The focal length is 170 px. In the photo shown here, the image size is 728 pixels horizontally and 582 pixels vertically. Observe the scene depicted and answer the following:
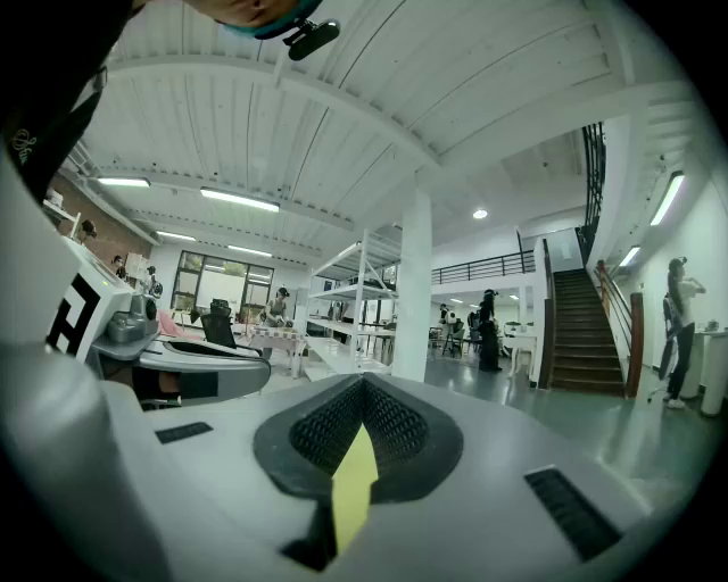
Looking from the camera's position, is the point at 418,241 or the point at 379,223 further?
the point at 379,223

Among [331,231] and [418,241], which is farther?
[331,231]

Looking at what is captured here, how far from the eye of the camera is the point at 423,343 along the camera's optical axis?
1588mm

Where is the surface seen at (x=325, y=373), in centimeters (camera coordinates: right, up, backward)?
(-60.4, -142.0, -267.9)

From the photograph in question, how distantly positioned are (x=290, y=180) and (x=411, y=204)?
1.735 metres

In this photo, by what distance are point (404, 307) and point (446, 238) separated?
7.166 metres

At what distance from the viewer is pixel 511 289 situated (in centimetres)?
509.6

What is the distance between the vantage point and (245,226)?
3.617 meters

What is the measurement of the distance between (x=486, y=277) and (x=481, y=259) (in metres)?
0.868

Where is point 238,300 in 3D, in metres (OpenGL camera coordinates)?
(-4.190, -0.402, -5.092)

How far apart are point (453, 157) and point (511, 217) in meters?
6.125

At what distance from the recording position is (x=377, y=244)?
1.756m

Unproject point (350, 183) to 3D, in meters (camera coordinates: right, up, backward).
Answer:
(-0.154, 1.473, -2.179)

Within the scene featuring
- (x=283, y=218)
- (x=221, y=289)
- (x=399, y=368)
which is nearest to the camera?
(x=399, y=368)

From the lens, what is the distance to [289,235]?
13.415ft

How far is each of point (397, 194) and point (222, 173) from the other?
2.627 metres

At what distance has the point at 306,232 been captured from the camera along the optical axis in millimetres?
3839

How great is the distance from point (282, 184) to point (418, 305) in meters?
2.536

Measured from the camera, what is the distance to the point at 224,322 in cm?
163.8

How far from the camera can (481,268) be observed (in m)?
6.201

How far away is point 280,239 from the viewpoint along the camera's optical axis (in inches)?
169.57

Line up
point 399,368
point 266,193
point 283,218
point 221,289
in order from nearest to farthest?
1. point 399,368
2. point 266,193
3. point 283,218
4. point 221,289
